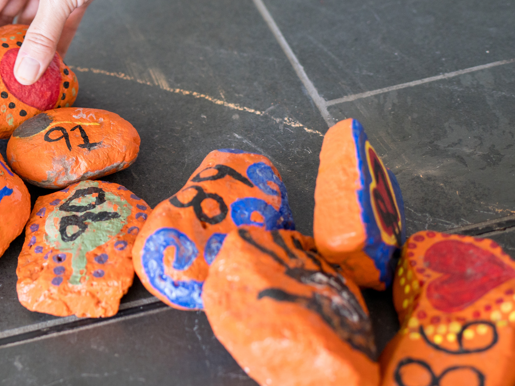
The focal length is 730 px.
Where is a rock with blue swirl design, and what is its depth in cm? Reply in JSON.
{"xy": [207, 222], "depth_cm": 49.8}
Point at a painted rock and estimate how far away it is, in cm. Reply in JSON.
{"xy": [357, 207], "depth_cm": 46.3}
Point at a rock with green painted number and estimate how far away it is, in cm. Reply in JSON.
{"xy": [80, 250], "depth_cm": 52.2}
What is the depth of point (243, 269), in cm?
44.1
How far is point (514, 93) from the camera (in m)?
0.651
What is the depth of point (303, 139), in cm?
63.8
